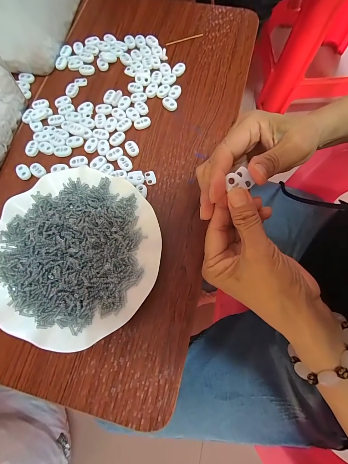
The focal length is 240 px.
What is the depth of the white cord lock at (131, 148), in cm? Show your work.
Edge pixels: (131, 140), (131, 157)
Actual size ≈ 2.1 cm
Size in pixels = 157 − 140 = 17 px
Depth = focal length × actual size ÷ size in pixels = 240 × 2.1 ÷ 17 = 29.6 cm
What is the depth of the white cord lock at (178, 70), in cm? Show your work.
Edge pixels: (184, 63), (174, 74)
Actual size ≈ 2.1 cm
Size in pixels = √((184 − 174)² + (74 − 63)²) = 15 px
Depth = focal length × actual size ÷ size in pixels = 240 × 2.1 ÷ 15 = 33.6 cm
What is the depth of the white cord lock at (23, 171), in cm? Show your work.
Edge pixels: (23, 164), (23, 180)
Actual size ≈ 2.1 cm
Size in pixels = 180 − 164 = 16 px
Depth = focal length × actual size ÷ size in pixels = 240 × 2.1 ÷ 16 = 31.5 cm
